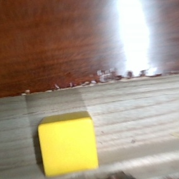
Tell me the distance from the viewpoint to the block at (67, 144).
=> 23.4 centimetres
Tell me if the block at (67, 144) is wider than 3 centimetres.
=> Yes
